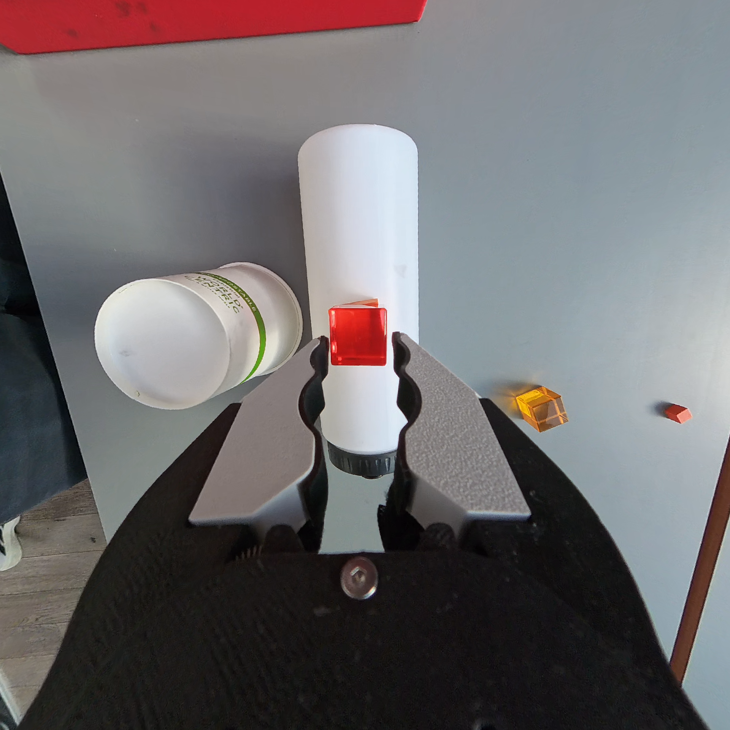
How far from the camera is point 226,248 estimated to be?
0.234m

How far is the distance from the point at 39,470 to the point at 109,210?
0.229 metres

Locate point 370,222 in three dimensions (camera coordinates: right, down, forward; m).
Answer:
(0.003, -0.076, 0.163)

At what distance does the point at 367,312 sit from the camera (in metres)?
0.139

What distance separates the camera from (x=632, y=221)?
0.232 meters

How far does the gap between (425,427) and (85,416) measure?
314mm

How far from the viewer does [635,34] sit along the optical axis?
20.4 centimetres

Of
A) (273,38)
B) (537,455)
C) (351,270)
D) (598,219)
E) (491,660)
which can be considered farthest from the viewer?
(598,219)

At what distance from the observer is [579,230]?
0.233 metres

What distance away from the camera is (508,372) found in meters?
0.260

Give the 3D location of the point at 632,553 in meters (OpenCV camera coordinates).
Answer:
(0.266, 0.187, 0.304)

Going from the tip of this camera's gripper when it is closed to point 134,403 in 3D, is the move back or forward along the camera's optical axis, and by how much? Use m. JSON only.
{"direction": "forward", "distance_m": 0.109}

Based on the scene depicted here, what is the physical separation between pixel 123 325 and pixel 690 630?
0.582m

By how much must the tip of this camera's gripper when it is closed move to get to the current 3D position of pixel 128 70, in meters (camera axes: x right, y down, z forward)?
(-0.158, -0.185, 0.053)

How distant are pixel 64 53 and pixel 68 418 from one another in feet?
0.911

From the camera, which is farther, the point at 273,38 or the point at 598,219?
the point at 598,219

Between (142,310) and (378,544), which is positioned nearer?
(142,310)

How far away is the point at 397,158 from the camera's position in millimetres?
159

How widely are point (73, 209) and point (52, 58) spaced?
9.2 centimetres

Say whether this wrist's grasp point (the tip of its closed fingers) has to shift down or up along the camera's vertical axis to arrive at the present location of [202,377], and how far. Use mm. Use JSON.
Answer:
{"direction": "down", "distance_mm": 19}

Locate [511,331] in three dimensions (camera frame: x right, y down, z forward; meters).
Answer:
(0.120, -0.028, 0.252)

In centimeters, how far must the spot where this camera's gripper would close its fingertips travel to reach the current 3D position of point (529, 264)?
16.9

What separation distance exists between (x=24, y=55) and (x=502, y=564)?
0.378 metres

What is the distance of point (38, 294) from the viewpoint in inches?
9.42

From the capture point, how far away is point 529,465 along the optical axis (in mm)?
74

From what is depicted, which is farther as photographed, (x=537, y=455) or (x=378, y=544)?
(x=378, y=544)

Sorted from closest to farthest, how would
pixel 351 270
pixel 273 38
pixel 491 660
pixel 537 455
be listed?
pixel 491 660 → pixel 537 455 → pixel 351 270 → pixel 273 38
